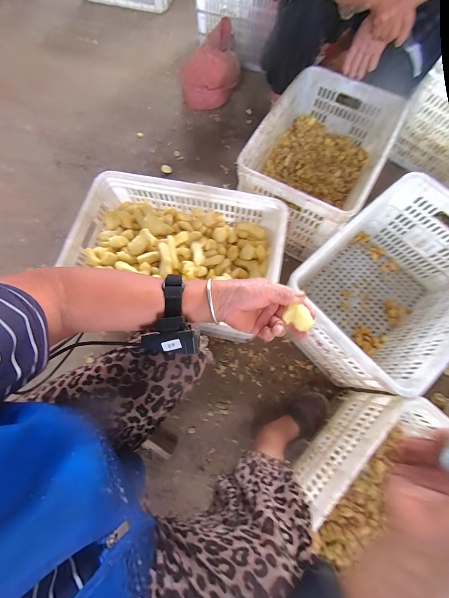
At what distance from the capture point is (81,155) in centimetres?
103.0

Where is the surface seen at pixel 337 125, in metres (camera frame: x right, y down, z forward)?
(0.429, -0.659, 0.897)

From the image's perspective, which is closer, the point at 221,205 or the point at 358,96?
the point at 221,205

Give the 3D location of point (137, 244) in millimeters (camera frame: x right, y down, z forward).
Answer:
(-230, -143, 622)

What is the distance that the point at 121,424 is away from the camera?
360 millimetres

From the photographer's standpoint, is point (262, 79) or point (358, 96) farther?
point (262, 79)

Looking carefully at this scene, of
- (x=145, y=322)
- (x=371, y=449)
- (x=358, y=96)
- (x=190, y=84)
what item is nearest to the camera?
(x=145, y=322)

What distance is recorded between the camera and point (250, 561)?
0.984 ft

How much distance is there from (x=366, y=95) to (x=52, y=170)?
4.081ft

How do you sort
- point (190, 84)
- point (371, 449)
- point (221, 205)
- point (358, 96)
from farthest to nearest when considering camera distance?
point (190, 84) → point (358, 96) → point (221, 205) → point (371, 449)

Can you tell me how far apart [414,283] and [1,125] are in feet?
6.068

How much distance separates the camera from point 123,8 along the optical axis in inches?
52.92

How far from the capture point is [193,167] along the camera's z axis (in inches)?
40.48

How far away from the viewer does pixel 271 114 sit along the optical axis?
2.382ft

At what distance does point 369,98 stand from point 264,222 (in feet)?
1.932

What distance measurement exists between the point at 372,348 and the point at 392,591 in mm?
677

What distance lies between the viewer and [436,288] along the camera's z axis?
80.3 centimetres

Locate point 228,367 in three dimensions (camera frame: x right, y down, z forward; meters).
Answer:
(0.013, 0.224, 0.770)

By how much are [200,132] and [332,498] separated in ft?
4.165

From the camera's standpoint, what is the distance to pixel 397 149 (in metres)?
0.996

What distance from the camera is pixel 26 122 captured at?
107.4 cm

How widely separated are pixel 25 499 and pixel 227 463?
0.622 meters
